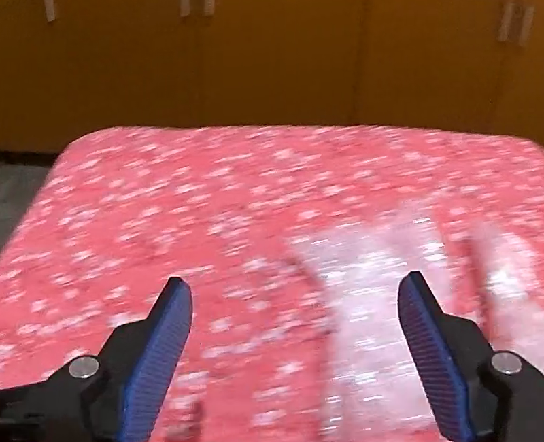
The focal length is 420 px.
**Question:** Need depth of the spot at (135, 86) from the camera. Roughly is fine.
**Answer:** 101 cm

**Question:** How do the spot at (499, 22) and the spot at (200, 178) compare, which is closer to the camera?
**Answer:** the spot at (200, 178)

**Question:** What's the camera's distance to the spot at (175, 19)? Roughly is fine.
**Answer:** 89 cm

**Question:** Check if the spot at (62, 80) is closer to camera than the spot at (438, 17).
**Answer:** no

**Question:** Where along the depth axis is the spot at (319, 1), counting from the camera? Roughly is fine.
**Answer:** 84 cm

